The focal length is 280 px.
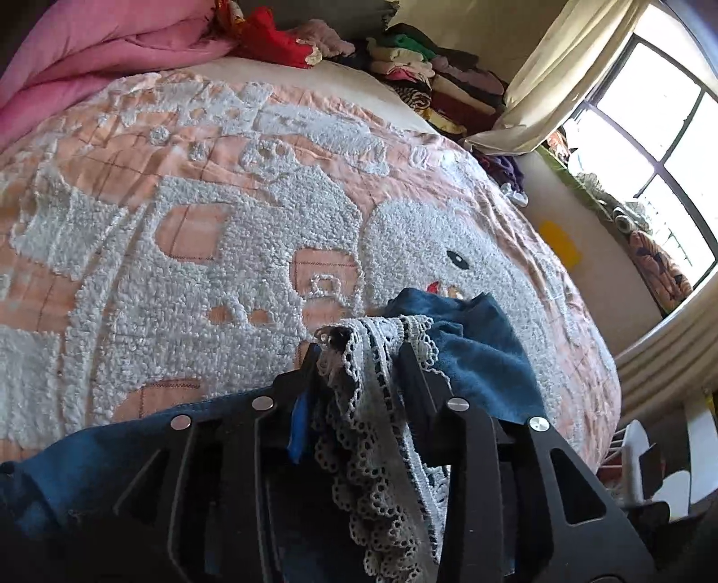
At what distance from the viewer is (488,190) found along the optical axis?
0.511 metres

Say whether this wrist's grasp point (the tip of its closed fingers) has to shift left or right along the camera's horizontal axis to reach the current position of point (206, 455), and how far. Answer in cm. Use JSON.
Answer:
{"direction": "left", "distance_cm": 4.2}

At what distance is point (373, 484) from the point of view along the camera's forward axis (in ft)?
0.261

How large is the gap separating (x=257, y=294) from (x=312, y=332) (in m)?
0.037

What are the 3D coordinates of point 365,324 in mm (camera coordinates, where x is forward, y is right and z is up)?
(111, 3, -16)

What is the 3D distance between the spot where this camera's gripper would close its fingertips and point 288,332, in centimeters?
4.0

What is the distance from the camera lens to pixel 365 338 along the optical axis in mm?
105

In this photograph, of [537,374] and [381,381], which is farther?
[537,374]

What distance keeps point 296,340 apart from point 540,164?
6.385 ft

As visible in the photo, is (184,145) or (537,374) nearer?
(184,145)

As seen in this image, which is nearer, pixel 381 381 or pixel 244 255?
pixel 381 381

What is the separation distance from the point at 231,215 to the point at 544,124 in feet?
5.925

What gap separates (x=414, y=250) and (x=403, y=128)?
0.489 metres

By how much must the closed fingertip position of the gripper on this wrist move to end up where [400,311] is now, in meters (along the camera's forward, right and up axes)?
(0.032, 0.025, 0.020)

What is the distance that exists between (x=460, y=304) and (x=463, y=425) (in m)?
0.135

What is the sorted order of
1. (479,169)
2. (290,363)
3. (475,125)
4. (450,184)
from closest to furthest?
(290,363) → (450,184) → (479,169) → (475,125)

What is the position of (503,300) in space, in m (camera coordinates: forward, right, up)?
(0.262, 0.152, -0.015)

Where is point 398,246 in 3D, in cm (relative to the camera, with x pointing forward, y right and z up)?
(23.4, 3.4, 3.4)

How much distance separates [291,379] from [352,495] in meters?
0.053

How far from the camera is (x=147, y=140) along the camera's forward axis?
170 millimetres

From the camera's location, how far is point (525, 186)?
1.461 meters

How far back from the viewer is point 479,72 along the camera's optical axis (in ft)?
4.359

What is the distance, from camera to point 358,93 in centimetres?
70.4

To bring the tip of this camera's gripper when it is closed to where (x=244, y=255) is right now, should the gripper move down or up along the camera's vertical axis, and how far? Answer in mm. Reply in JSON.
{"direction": "up", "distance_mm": 53}

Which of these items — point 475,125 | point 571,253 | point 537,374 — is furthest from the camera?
point 475,125

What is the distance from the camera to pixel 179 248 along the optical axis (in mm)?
140

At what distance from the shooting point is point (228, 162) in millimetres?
201
